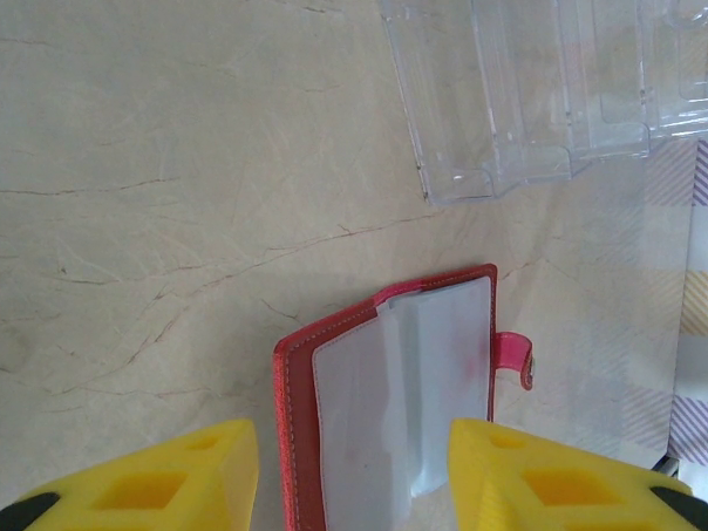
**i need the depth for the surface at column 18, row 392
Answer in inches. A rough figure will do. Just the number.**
4

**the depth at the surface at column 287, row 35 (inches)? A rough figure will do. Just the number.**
6

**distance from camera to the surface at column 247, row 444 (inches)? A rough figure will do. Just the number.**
3

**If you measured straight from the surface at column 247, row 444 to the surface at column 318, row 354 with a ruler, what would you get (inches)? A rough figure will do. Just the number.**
3

